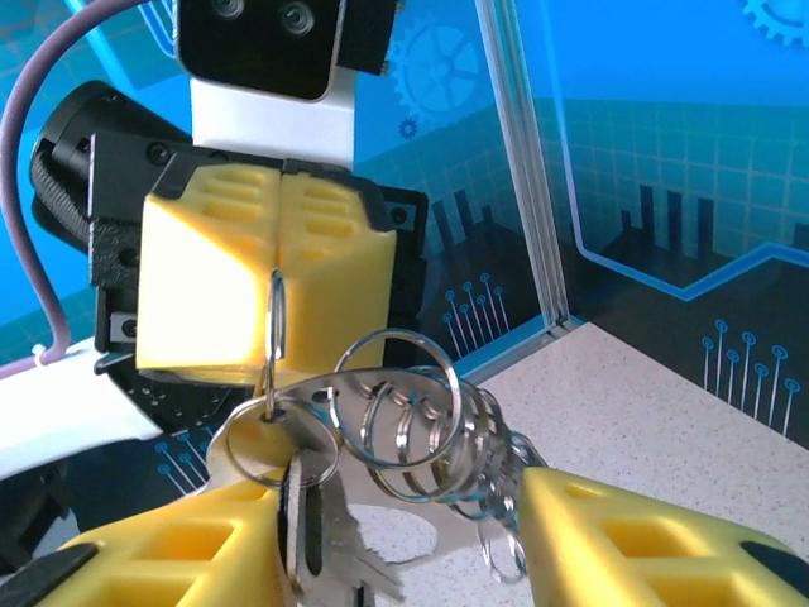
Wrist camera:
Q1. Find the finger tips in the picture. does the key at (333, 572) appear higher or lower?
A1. Lower.

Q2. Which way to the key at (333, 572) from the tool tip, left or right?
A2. Left.

